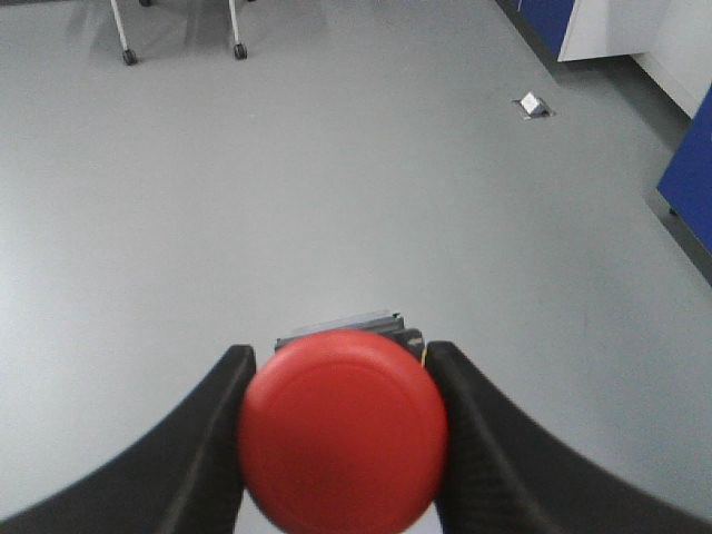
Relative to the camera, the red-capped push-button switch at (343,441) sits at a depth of eight centimetres.
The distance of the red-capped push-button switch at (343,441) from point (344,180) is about one hundred seventy-one centimetres.
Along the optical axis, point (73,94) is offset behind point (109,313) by fifty-nine centimetres.
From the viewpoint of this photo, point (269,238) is one hundred sixty centimetres away.
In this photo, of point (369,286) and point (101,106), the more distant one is point (101,106).
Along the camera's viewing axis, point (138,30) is two hundred thirty-three centimetres out.
